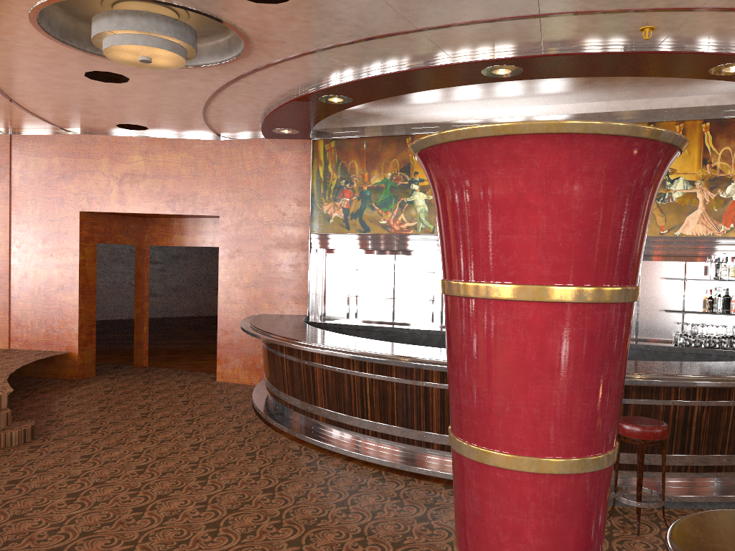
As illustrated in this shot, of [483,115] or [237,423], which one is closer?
[237,423]

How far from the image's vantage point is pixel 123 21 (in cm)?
473

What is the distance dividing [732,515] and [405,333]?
611 cm

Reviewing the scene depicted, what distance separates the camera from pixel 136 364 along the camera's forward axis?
1038 cm

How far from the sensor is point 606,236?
2.65ft

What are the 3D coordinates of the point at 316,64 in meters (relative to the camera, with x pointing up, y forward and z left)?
(1.98, 5.75, 0.46)

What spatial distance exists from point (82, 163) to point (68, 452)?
4834mm

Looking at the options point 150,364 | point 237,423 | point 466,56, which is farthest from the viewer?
point 150,364

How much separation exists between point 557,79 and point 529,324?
6541 millimetres

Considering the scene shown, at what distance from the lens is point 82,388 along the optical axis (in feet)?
28.5

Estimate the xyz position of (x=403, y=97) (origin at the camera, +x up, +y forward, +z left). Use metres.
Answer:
(2.23, 7.62, -0.43)

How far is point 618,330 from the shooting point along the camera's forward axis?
845mm

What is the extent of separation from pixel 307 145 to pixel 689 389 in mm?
5963

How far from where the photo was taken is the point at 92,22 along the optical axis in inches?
193

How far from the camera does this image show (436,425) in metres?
5.48

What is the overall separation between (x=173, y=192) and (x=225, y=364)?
8.65 feet

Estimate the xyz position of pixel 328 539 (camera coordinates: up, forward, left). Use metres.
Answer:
(-1.69, 4.21, 0.26)

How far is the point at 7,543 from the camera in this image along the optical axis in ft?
13.2

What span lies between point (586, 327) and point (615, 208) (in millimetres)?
155

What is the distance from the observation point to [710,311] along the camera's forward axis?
23.8 feet

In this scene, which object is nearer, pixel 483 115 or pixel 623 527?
pixel 623 527

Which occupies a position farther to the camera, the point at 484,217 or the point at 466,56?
the point at 466,56

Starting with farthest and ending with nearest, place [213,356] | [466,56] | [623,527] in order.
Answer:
[213,356] > [466,56] > [623,527]
